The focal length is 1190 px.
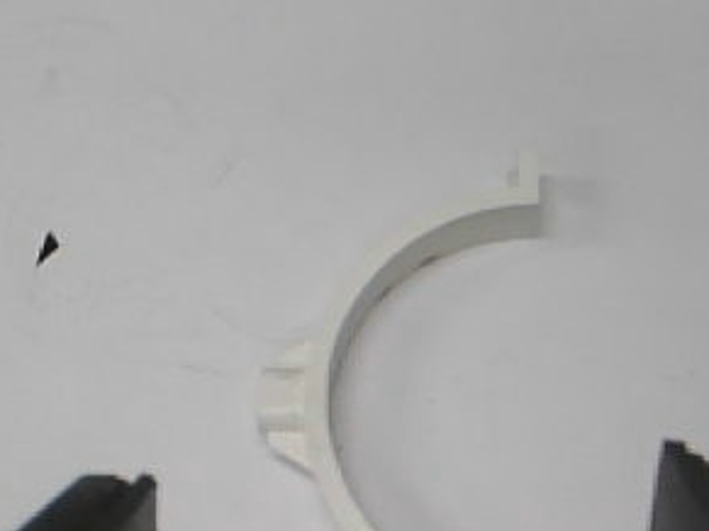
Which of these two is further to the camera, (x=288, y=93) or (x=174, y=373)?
(x=288, y=93)

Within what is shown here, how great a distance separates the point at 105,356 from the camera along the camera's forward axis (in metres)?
0.327

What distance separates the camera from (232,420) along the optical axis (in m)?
0.318

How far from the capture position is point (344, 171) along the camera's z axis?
1.148 ft

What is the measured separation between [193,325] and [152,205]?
0.040 metres

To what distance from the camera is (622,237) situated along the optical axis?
337 mm

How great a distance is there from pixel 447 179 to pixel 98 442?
0.122 meters

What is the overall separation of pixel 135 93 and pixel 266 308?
8.3 cm

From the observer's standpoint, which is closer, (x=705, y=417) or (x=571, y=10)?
(x=705, y=417)

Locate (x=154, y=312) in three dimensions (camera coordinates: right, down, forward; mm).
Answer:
(-55, 13, 332)

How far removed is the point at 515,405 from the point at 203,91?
135 mm

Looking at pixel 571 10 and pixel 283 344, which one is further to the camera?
pixel 571 10

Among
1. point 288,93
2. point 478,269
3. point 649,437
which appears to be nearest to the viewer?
point 649,437

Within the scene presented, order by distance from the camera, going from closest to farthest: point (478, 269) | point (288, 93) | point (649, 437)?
1. point (649, 437)
2. point (478, 269)
3. point (288, 93)

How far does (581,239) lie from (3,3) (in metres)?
0.194

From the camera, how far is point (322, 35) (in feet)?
1.218

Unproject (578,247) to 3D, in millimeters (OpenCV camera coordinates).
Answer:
(64, -5, 337)

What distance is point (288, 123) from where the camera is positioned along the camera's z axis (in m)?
0.358

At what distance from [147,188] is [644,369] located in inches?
5.91

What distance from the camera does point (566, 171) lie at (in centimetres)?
34.8

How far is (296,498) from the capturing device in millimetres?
308

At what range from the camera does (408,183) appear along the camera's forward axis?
1.141 ft

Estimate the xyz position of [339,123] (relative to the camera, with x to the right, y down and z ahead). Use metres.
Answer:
(-0.004, -0.043, 0.357)
